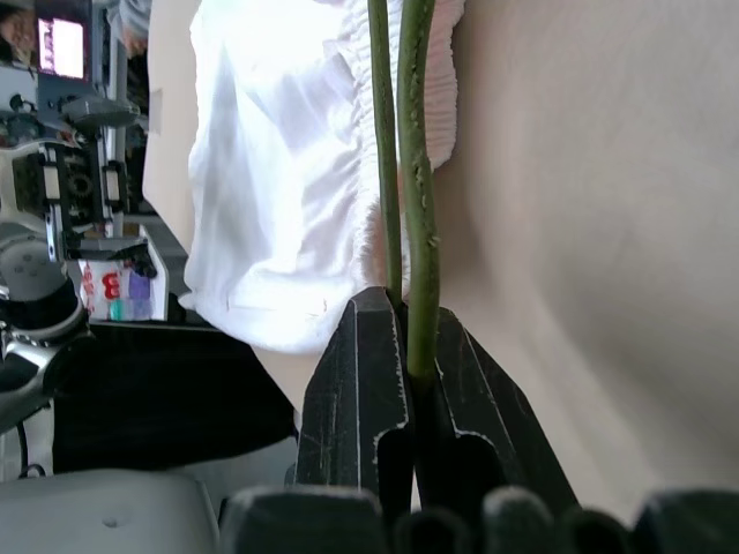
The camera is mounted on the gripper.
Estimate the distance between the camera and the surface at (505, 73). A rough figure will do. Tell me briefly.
The surface at (505, 73) sits about 14 centimetres away.
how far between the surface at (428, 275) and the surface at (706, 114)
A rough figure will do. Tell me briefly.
Estimated: 8 centimetres.
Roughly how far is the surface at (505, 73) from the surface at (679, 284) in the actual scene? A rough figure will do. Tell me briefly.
I get 8 centimetres.
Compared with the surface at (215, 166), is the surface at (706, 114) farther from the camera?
no
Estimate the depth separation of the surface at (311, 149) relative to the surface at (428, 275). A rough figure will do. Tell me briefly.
The gap is 12 centimetres.
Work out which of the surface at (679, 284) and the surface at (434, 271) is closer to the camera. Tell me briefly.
That would be the surface at (434, 271).
